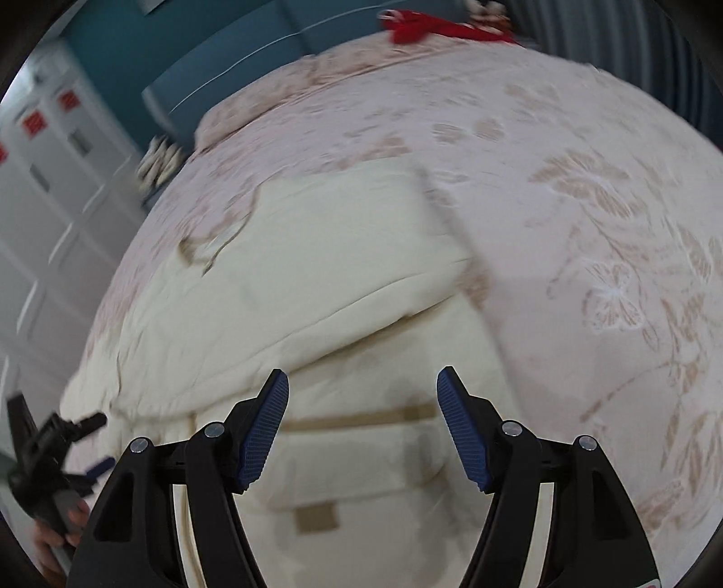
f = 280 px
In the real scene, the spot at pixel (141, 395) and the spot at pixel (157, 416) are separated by 59 mm, point to point.
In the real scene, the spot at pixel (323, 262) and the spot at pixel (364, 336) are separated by 89 mm, point to point.
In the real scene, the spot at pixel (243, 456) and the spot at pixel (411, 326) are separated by 145 mm, point to point.
